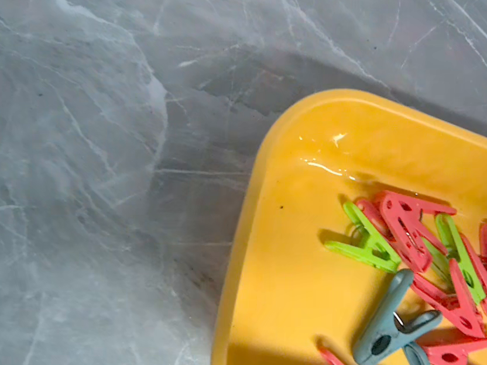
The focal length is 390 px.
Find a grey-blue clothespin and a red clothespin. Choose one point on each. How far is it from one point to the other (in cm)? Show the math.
Grey-blue clothespin: at (386, 333), depth ≈ 22.1 cm
Red clothespin: at (401, 209), depth ≈ 23.2 cm
Offset in the image plane ≈ 6.6 cm
Depth offset = 23.2 − 22.1 = 1.1 cm
Total distance = √(offset in the image plane² + depth offset²) = √(6.6² + 1.1²) = 6.7 cm
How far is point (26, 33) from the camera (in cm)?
21.4
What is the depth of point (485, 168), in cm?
22.1
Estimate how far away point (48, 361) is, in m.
0.190
